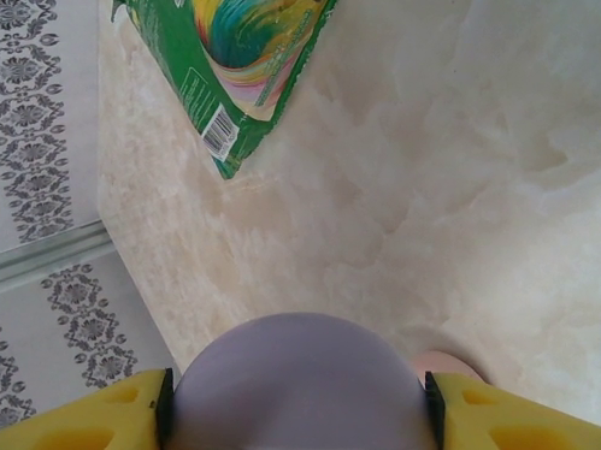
- For this image, determine the depth of the green snack packet located at (222, 36).
A: 460 mm B: 211 mm
- B
- For this image, determine the depth of the spot at (160, 195).
A: 440 mm B: 207 mm C: 142 mm D: 302 mm
- A
- For this image, determine the depth of the spot at (529, 300).
A: 166 mm B: 327 mm
- A
- For this image, determine the depth of the spot at (525, 307).
A: 304 mm B: 168 mm
- B
- For this image, determine the depth of the spot at (222, 169).
A: 507 mm B: 280 mm
- B
- For this image, determine the depth of the spot at (46, 385).
A: 229 mm B: 373 mm C: 608 mm
- C
